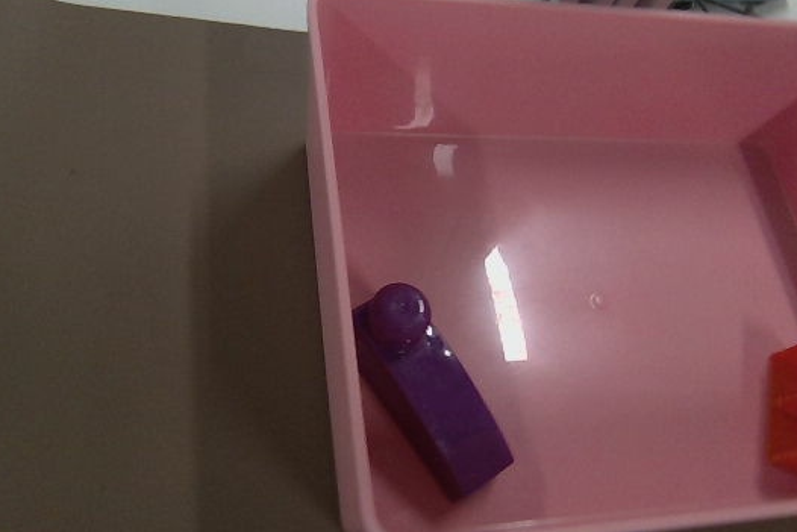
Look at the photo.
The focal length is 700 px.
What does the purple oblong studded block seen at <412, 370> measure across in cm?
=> 3.8
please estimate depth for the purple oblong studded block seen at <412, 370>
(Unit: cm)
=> 30.4
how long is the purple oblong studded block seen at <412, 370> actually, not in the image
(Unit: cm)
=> 9.5
